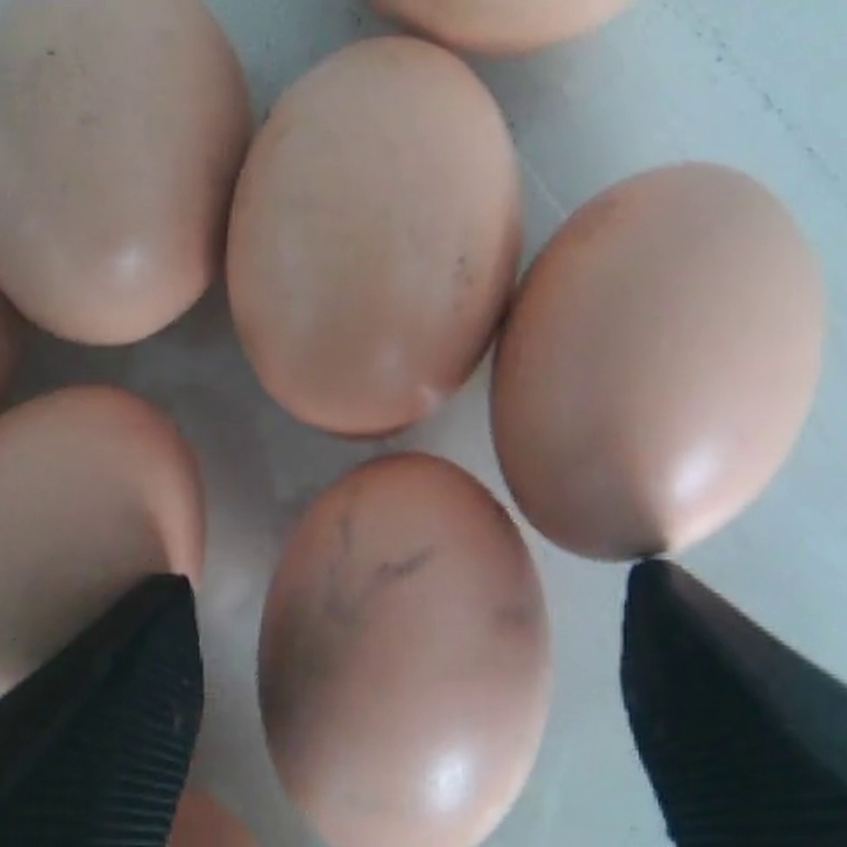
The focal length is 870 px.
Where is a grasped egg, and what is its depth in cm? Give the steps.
Position in the image: (406, 634)
Opposite edges: (260, 650), (549, 650)
Size in pixels = 549 − 260 = 289 px
True size ≈ 3.9 cm
Depth = focal length × true size / size in pixels = 870 × 3.9 / 289 = 11.7 cm
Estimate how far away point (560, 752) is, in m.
0.16
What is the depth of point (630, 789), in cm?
15.6
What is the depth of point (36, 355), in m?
0.16
